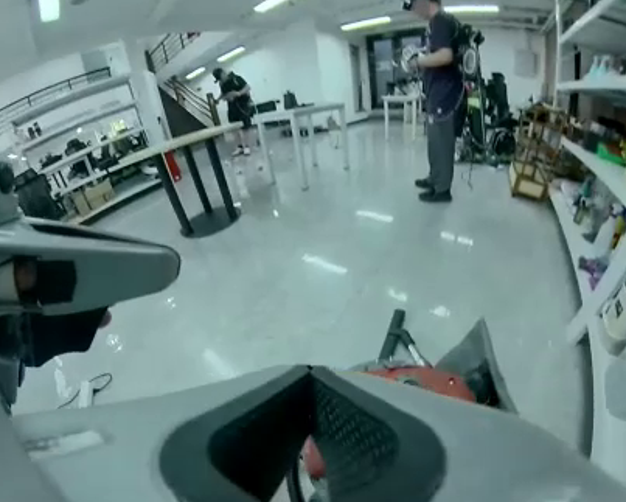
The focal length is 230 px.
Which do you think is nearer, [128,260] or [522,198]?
[128,260]

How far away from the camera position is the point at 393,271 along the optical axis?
1181 millimetres

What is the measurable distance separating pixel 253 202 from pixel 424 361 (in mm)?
1947

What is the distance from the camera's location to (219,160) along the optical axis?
1.671 m

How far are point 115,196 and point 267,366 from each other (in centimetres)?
359.6

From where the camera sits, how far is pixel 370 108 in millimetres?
6177

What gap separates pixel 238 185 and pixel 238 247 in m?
1.411

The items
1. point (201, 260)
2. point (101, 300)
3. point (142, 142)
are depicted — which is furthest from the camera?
point (142, 142)

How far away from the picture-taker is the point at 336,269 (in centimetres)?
125.4

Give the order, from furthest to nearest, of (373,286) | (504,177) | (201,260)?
(504,177), (201,260), (373,286)

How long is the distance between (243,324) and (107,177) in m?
3.462

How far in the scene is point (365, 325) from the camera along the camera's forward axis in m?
0.939

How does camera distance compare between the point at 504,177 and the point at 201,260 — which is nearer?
the point at 201,260

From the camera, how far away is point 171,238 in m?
1.851

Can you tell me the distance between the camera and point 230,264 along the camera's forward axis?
1426 millimetres

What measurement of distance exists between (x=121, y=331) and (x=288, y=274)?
1006mm

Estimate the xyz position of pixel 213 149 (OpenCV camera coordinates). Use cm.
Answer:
(-74.4, -75.6, 160.2)

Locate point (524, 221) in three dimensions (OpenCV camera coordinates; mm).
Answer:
(1553, -216, 1377)

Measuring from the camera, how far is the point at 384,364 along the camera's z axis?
0.419 metres

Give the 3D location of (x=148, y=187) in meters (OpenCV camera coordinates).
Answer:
(-2.792, -1.078, 3.439)

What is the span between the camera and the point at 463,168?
232.9 centimetres

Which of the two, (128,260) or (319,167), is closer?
(128,260)

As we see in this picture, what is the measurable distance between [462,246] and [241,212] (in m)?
1.753
